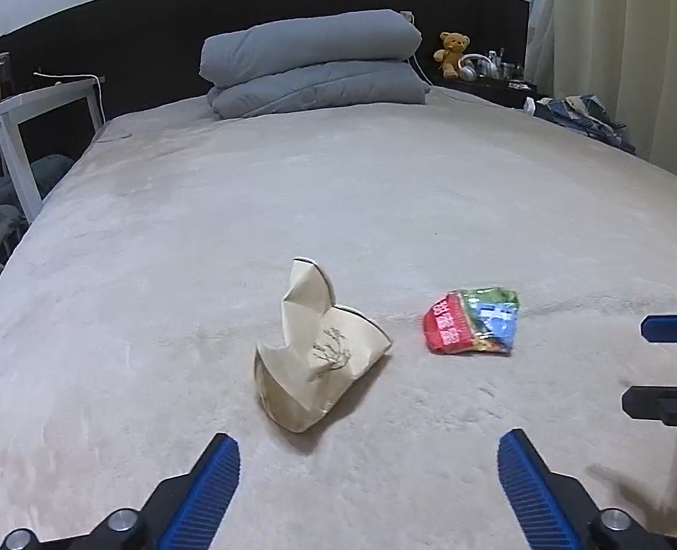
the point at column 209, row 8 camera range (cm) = 139.8
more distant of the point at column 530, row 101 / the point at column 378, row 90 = point at column 530, row 101
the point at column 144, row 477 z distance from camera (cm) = 18.3
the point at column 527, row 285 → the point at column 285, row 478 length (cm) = 25.2
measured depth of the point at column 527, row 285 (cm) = 32.2
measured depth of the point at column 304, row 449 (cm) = 20.1
